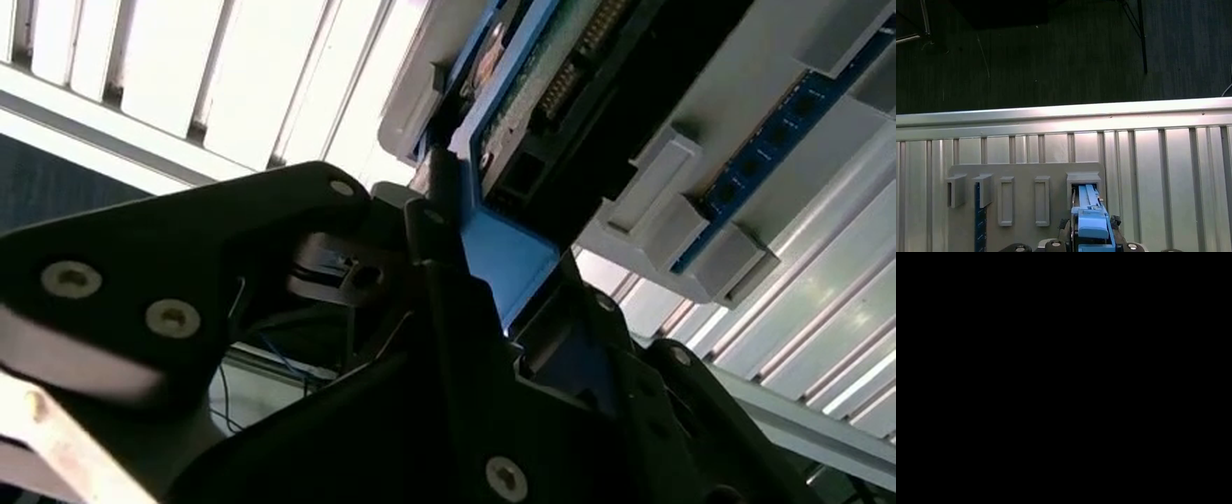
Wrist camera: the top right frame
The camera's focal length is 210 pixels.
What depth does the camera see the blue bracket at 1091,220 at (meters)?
0.113 m, roughly.
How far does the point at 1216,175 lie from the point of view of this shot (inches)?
It's 10.5 in away.
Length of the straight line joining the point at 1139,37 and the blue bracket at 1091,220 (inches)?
It comes to 43.5 in.
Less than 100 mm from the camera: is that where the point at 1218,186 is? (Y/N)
N
